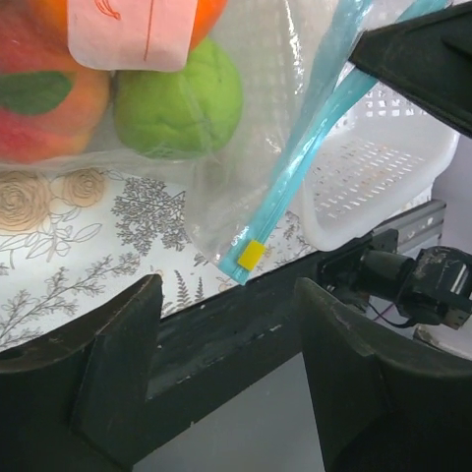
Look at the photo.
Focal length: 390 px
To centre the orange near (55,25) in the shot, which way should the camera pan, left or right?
left
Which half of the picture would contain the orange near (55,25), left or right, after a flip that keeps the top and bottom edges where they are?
right
